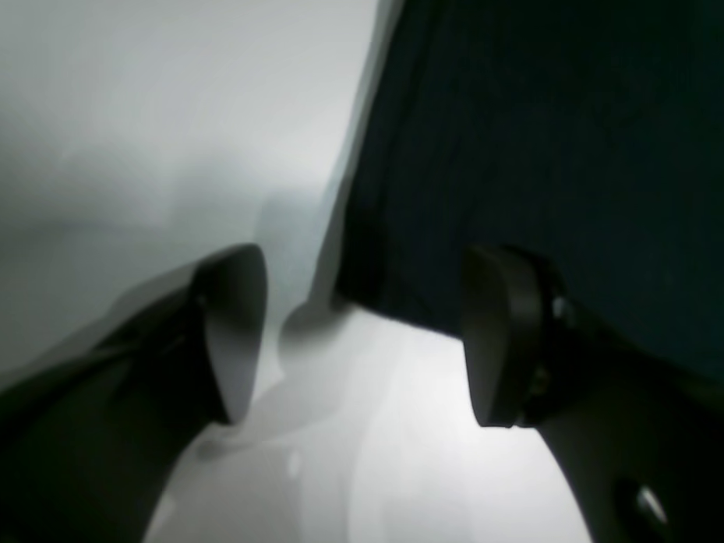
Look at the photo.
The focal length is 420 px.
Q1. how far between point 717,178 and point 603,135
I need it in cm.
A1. About 8.0 cm.

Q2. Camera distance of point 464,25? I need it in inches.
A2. Roughly 6.1 in.

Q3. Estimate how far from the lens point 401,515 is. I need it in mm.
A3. 151 mm, roughly.

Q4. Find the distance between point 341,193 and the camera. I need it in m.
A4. Its depth is about 0.140 m.

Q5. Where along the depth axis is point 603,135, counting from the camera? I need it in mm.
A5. Roughly 185 mm from the viewpoint.

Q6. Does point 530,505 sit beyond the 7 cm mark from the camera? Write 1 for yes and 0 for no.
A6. 1

